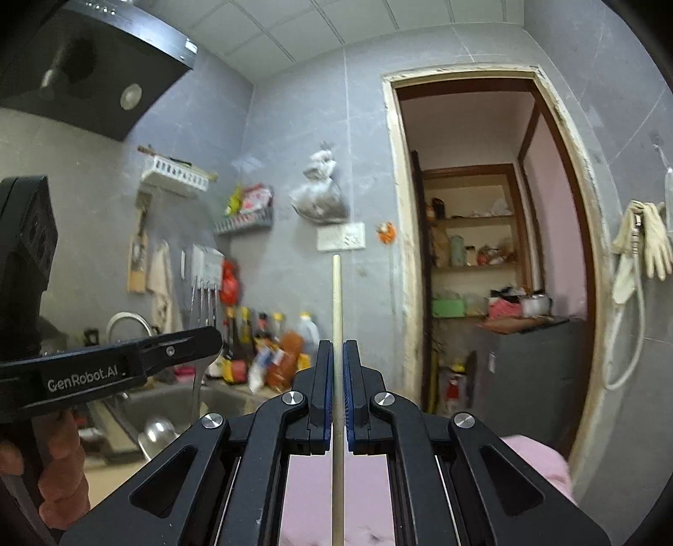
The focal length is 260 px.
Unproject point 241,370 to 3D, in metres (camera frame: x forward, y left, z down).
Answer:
(0.795, 0.310, 0.303)

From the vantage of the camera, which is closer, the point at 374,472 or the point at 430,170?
the point at 374,472

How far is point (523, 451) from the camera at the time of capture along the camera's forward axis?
0.902ft

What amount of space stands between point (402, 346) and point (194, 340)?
72.8 centimetres

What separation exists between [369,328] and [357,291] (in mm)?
127

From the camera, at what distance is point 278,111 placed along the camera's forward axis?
1.07 m

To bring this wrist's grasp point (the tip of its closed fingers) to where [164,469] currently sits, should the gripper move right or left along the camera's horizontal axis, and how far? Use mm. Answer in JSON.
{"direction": "left", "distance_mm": 46}

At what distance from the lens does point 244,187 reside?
1113mm

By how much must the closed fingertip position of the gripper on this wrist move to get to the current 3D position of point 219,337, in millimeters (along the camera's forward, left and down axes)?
(19, 73, -1)

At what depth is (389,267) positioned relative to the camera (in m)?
0.81

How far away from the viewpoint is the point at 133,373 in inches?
2.88

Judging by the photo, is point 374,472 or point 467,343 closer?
point 374,472

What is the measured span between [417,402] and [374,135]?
3.192ft

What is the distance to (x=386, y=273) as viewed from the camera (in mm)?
809

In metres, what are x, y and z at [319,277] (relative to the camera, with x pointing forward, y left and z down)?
(0.905, 0.052, -0.011)

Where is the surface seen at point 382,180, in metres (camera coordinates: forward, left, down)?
(0.833, -0.168, -0.343)

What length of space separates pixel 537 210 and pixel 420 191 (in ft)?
2.95

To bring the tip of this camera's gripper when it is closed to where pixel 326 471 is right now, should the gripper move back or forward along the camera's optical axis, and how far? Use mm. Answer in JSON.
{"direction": "forward", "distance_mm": 214}

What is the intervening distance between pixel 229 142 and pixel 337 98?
1.846ft

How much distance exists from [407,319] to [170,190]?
96.5 centimetres

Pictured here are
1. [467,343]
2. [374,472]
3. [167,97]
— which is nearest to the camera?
[374,472]

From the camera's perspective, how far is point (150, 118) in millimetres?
664

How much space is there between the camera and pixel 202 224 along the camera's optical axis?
955 millimetres

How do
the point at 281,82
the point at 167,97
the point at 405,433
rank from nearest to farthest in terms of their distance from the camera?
the point at 405,433 → the point at 167,97 → the point at 281,82

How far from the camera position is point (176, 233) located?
0.84m

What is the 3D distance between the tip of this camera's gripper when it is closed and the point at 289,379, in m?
0.72
